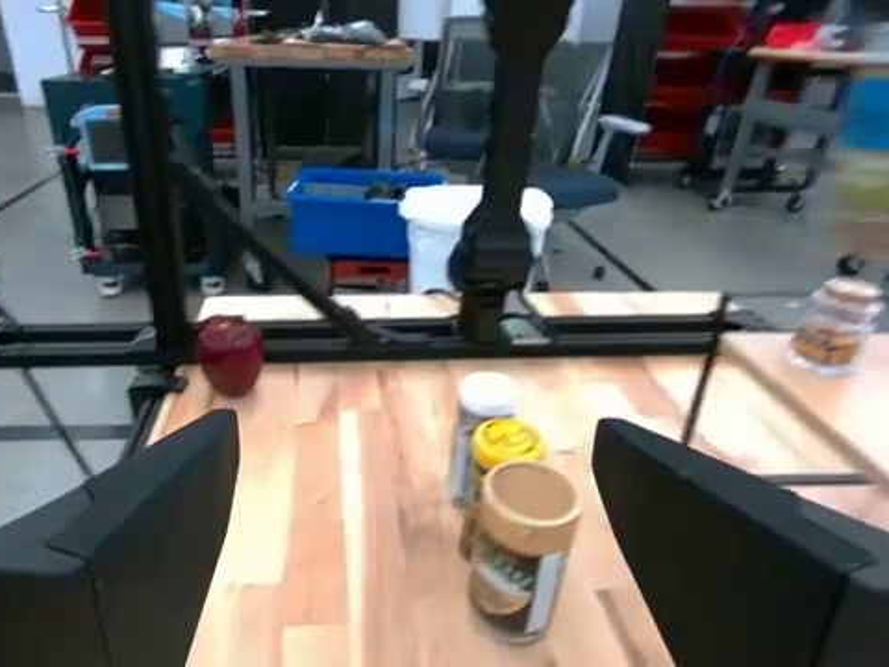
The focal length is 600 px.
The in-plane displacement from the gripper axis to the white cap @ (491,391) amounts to 88 millimetres to the right and 149 millimetres down.
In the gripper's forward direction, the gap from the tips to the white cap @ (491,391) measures 330 millimetres.
